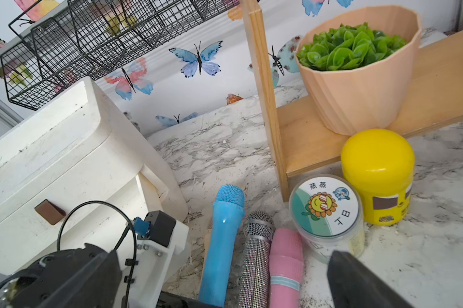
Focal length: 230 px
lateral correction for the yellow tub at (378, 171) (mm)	179 to the right
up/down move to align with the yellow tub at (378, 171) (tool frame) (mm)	59 down
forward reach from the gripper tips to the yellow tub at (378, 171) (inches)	6.0
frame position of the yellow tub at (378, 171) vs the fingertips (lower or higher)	higher
